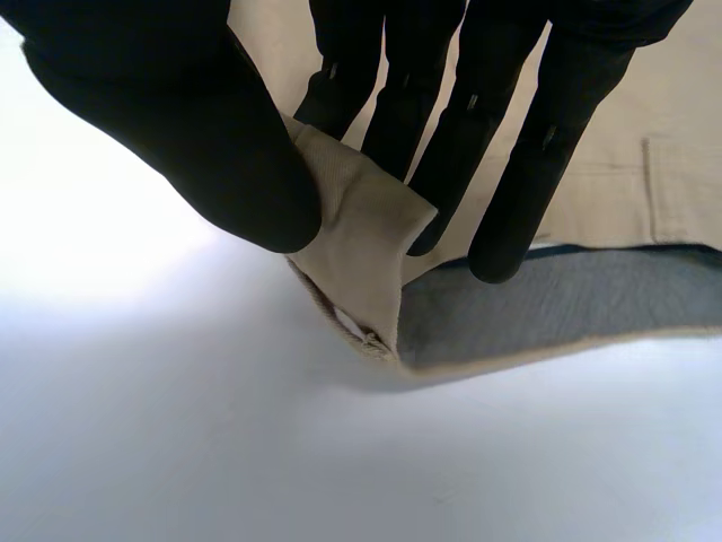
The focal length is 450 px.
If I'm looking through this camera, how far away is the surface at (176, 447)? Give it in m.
0.152
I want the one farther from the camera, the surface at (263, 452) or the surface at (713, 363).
surface at (713, 363)
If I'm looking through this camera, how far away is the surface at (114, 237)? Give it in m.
0.170
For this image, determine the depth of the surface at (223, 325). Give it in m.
0.166
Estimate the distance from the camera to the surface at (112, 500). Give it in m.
0.145
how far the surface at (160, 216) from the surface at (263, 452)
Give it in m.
0.098
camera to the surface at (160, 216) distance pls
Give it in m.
0.175
